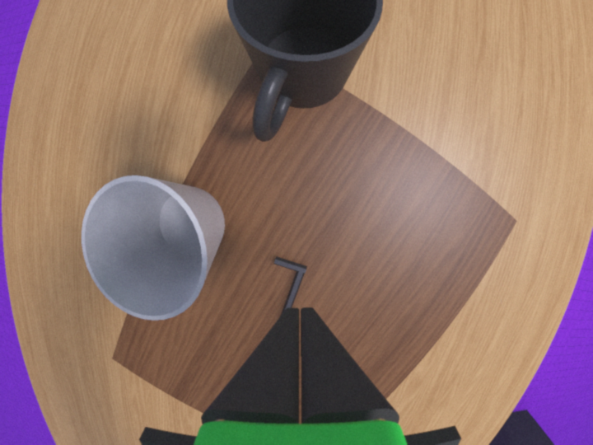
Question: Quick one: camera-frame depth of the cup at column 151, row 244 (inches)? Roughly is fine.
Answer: 9in

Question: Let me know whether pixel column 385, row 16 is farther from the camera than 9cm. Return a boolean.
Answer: true

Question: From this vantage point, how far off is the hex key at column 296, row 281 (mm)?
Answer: 254mm

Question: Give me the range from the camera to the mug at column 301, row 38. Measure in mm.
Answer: 218mm

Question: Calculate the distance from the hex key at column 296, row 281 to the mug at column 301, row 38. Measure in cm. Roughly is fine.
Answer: 20cm

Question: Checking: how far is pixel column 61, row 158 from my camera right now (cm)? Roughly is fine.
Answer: 24cm

